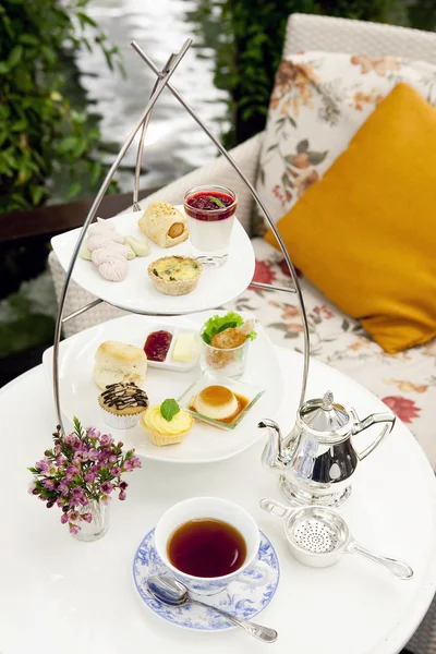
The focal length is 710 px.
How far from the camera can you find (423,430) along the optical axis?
4.80 ft

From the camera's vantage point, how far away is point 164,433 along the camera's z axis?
113cm

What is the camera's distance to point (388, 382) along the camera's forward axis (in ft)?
5.22

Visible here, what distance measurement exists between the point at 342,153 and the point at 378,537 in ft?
3.46

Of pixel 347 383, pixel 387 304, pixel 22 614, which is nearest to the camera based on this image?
pixel 22 614

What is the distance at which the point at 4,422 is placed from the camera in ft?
4.19

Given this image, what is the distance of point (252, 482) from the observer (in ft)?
3.88

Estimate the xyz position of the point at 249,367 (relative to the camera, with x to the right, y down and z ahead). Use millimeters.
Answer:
(59, 78, 1352)

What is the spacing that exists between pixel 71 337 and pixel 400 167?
868 mm

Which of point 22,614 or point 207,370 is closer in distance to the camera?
point 22,614

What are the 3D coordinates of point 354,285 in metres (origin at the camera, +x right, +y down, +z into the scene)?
(0.33, -0.10, 1.73)

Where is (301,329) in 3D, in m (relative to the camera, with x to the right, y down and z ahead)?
(0.20, 0.01, 1.73)

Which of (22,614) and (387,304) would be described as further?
(387,304)

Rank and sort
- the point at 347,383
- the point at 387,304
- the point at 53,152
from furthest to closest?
the point at 53,152 → the point at 387,304 → the point at 347,383

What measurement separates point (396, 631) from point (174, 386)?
0.56m

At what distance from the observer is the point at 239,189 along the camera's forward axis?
6.40ft

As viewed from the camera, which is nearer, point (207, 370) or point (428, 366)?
point (207, 370)

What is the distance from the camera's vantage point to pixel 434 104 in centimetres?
176

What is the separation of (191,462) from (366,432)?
343 millimetres

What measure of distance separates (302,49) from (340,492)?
4.62 ft

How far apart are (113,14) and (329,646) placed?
4481mm

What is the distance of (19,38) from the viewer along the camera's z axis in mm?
2289

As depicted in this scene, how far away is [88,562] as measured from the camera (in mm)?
1038
